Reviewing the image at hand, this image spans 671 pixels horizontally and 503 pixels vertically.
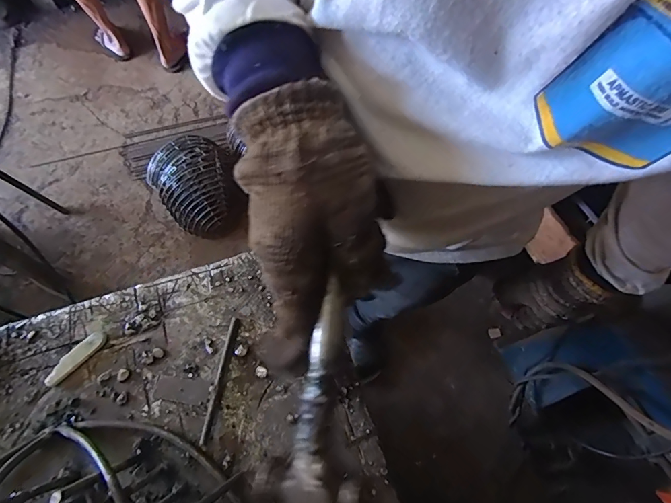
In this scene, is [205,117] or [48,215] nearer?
[48,215]

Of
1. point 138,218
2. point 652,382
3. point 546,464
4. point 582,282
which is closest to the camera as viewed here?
point 582,282

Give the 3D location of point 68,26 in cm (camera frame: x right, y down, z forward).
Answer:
(-122.0, -102.7, 176.2)

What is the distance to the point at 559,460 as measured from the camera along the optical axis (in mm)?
1021

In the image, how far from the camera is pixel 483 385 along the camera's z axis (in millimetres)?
1126

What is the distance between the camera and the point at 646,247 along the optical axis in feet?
1.284

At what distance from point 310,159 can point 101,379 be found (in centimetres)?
22.4

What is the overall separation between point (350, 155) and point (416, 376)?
102.6 centimetres

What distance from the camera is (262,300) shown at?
300 millimetres

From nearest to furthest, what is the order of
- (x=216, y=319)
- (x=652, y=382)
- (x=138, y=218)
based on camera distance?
(x=216, y=319) < (x=652, y=382) < (x=138, y=218)

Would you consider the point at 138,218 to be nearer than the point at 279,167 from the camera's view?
No

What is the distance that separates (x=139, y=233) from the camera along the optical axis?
4.357 feet

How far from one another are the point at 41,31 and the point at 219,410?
2.241 meters

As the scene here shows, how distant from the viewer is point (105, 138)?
1500 millimetres

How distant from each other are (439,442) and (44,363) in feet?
3.320

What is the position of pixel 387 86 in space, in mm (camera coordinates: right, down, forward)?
(30, -98, 233)

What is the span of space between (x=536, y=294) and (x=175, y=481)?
1.485 feet

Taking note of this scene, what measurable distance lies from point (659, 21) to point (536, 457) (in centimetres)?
113.9

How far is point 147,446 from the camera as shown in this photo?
0.264m

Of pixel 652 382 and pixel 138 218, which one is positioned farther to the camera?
pixel 138 218

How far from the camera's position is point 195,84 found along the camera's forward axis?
1.603 meters

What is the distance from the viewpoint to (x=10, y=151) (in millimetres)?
1486

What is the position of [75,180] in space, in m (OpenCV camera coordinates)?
(-0.967, -0.263, 1.432)
